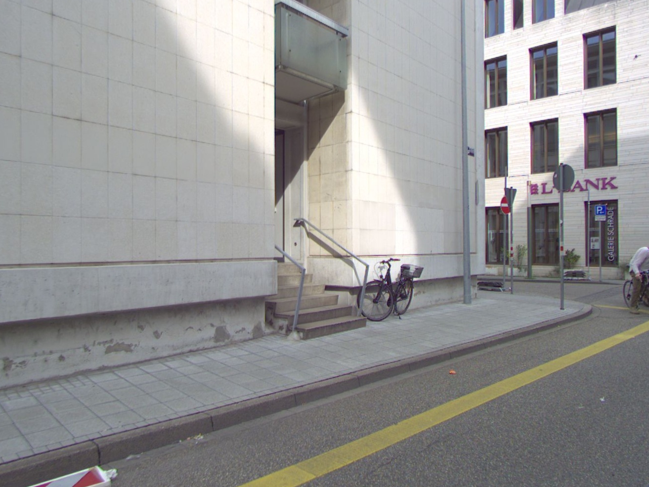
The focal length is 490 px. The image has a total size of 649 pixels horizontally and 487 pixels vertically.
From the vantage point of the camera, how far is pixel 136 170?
218 inches

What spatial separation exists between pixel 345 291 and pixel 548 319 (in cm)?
401

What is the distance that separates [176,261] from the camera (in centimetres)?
594

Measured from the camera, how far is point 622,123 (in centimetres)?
2376

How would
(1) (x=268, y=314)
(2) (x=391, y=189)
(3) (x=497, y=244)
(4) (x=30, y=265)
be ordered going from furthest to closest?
(3) (x=497, y=244) > (2) (x=391, y=189) > (1) (x=268, y=314) > (4) (x=30, y=265)

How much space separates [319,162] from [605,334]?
5609 mm

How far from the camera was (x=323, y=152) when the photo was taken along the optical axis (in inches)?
366

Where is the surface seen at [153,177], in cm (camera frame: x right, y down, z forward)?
(-206, -77, 573)

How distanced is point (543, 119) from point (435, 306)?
742 inches

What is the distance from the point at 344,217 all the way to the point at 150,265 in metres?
4.19

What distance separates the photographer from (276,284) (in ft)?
27.6

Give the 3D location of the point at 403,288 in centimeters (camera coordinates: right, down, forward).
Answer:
(159, 88, 1025)

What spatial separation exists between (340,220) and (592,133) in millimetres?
20606

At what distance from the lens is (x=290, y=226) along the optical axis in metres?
9.75

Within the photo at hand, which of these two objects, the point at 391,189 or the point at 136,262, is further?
the point at 391,189

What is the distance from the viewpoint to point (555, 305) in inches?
465

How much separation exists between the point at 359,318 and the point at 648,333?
15.9ft

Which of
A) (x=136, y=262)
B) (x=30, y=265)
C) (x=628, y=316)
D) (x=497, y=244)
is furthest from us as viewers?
(x=497, y=244)

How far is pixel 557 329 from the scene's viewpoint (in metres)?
9.32

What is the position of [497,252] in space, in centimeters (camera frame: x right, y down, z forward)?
(965, 49, 2888)

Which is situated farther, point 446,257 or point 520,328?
point 446,257

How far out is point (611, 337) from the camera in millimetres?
8443

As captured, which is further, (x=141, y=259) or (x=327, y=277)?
(x=327, y=277)
